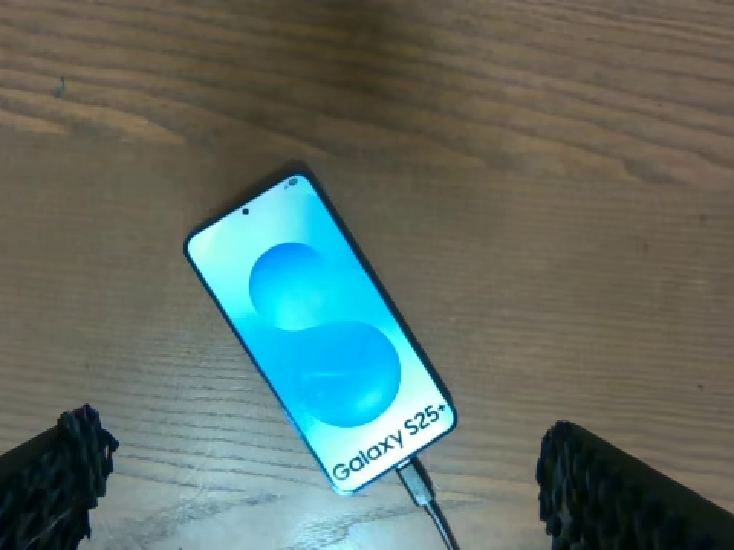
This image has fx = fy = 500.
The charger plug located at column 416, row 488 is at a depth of 26.3 centimetres.
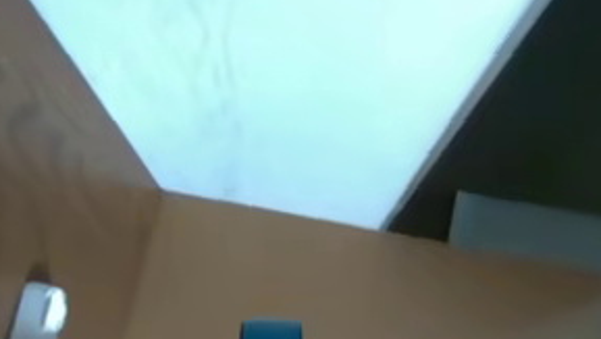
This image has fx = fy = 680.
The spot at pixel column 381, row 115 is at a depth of 61.6 centimetres.
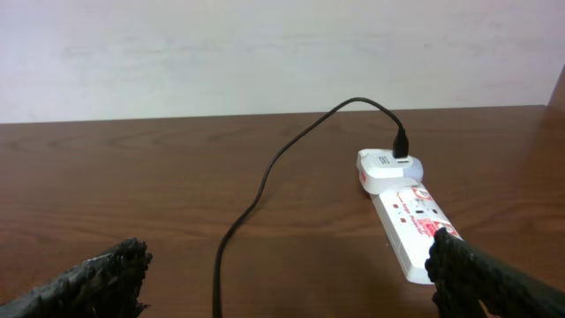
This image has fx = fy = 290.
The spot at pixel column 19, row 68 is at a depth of 56.4 centimetres.
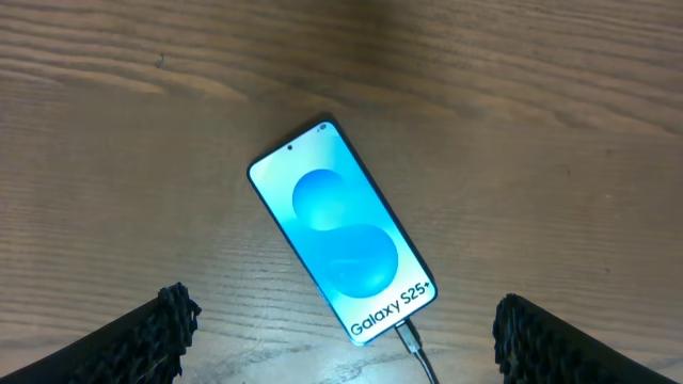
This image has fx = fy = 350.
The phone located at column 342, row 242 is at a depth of 25.2 centimetres.
